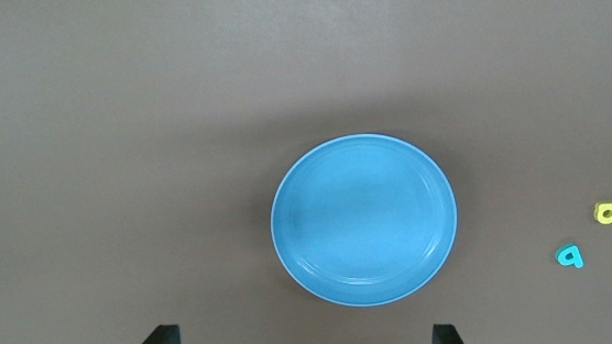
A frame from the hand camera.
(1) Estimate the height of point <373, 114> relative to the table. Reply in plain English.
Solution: Point <373, 114> is 0.0 centimeters above the table.
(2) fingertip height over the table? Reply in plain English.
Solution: The fingertips are 30.4 centimeters off the table.
